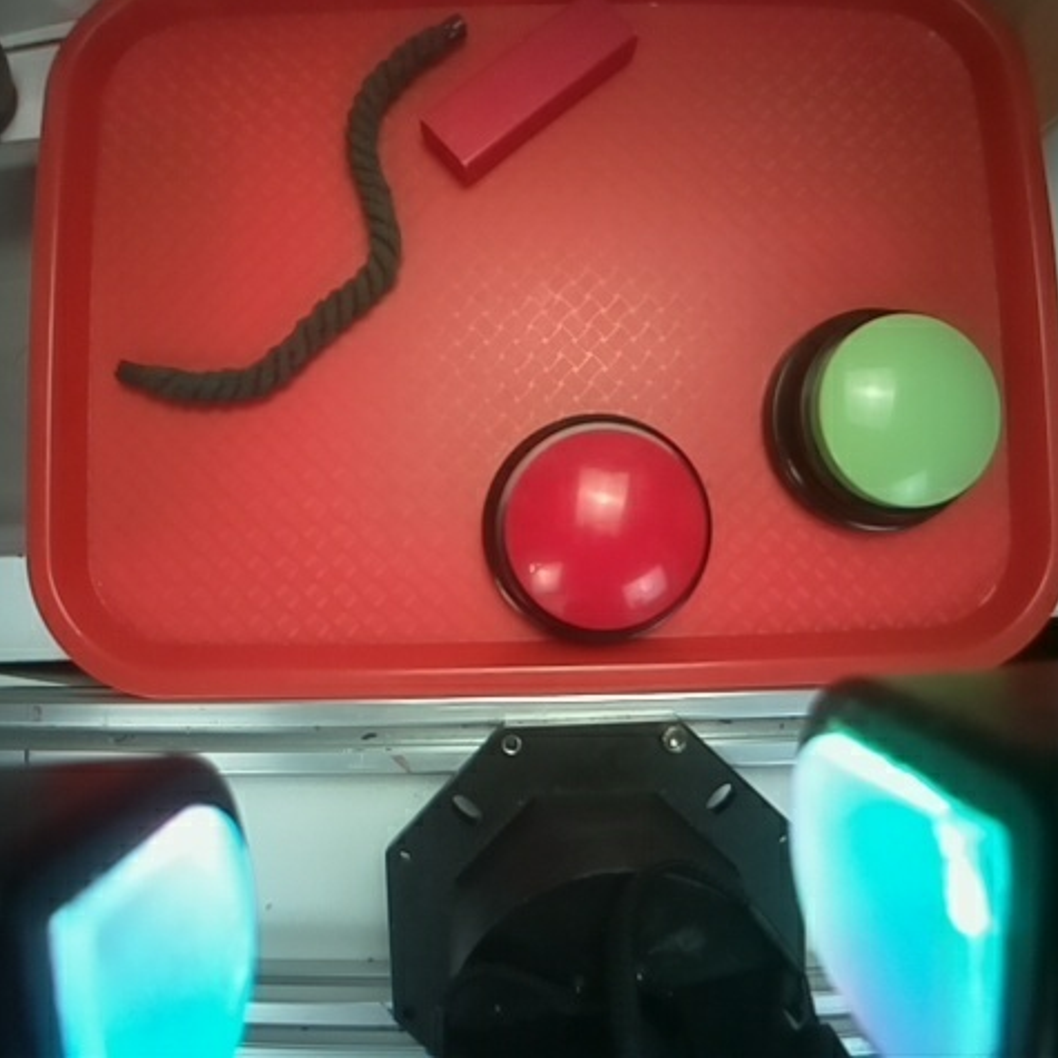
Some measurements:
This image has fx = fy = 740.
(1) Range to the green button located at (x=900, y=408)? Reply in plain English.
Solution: Maybe 262 mm.
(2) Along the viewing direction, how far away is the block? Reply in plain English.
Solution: It's about 290 mm away.
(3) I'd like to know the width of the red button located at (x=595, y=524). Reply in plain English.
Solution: Close to 83 mm.
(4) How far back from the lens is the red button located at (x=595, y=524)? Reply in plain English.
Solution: 263 mm.
